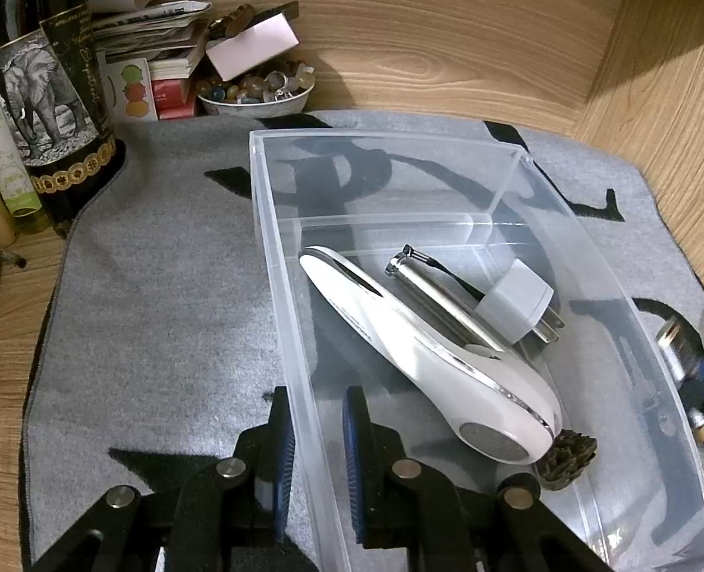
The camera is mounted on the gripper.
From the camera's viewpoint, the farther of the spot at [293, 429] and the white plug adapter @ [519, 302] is the white plug adapter @ [519, 302].
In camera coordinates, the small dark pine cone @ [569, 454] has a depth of 14 cm.
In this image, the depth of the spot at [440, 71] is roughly 37 cm.
